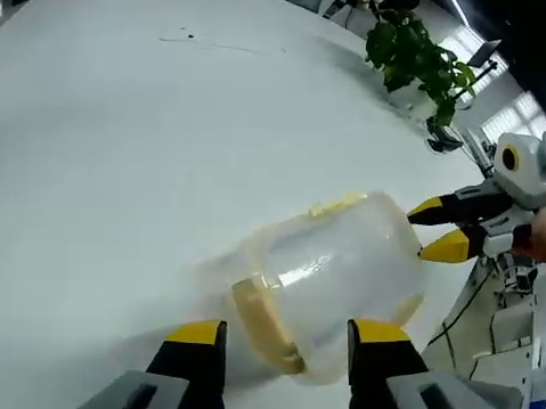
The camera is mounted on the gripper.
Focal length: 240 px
- How much deeper does the surface at (442, 45) sit in the image than the surface at (184, 338)?
A: 3344 millimetres B: 1247 millimetres C: 2042 millimetres
- A
- How much deeper does the surface at (434, 318) sit in the image than the surface at (184, 234)?
A: 65 millimetres B: 93 millimetres
- B
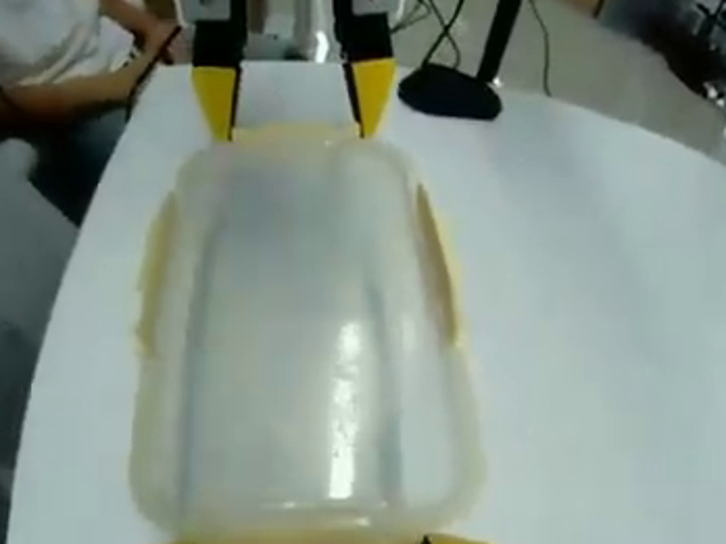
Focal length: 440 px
- How much deeper does the surface at (537, 80) sit in the image than the surface at (380, 221)?
A: 5342 millimetres B: 1958 millimetres C: 3234 millimetres
- B
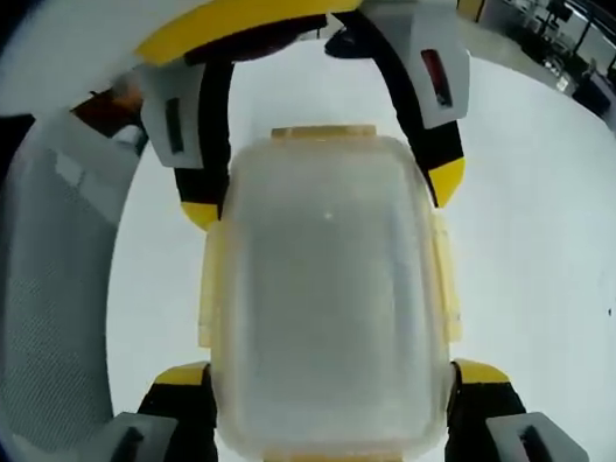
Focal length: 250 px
- How much deeper does the surface at (463, 326) sit in the image than the surface at (425, 106)?
A: 45 millimetres B: 25 millimetres C: 79 millimetres
- C
